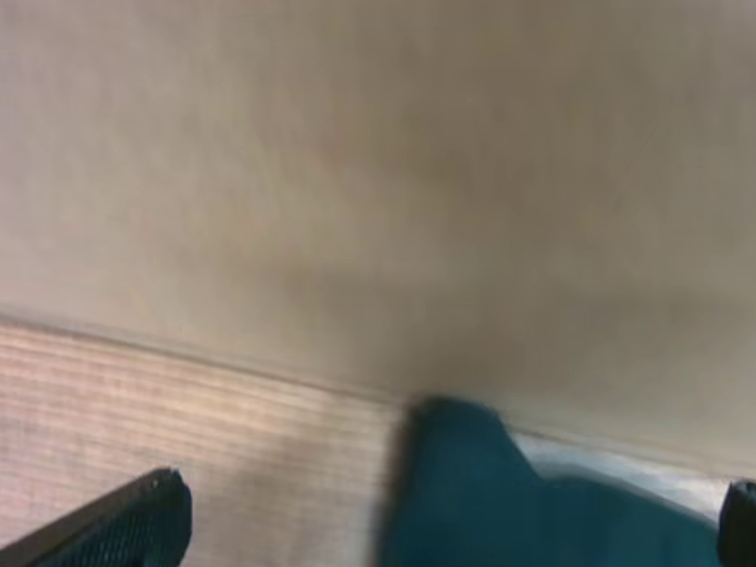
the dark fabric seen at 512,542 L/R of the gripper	right
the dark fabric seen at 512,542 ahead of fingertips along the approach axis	10 centimetres
